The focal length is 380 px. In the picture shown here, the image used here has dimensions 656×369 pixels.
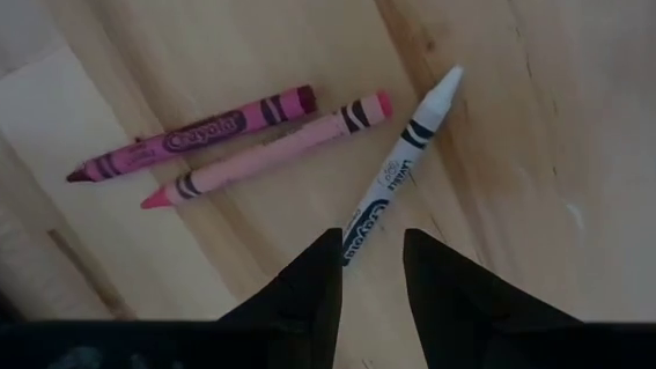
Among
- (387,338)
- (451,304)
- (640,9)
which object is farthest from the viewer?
(387,338)

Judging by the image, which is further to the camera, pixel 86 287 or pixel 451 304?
pixel 86 287

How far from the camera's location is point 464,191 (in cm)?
12.4

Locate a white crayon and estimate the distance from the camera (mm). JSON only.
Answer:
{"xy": [396, 178], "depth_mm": 118}

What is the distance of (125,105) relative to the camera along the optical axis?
127mm

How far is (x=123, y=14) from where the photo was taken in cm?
11.6

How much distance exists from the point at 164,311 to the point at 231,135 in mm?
84

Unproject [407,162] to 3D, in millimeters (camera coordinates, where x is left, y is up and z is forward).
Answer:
(-25, 7, 116)

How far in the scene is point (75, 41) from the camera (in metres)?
0.121

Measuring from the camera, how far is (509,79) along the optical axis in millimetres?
110

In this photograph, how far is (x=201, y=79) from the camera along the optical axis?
121mm

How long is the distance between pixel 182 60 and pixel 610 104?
13.3cm

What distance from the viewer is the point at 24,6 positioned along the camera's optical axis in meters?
0.119

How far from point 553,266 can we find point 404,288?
5.4 centimetres

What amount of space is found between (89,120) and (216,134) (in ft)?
0.152

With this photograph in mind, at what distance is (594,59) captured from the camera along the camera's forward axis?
0.105 m

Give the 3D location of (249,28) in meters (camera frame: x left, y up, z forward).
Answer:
(0.024, 0.047, 0.113)

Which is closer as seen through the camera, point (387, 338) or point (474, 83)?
point (474, 83)
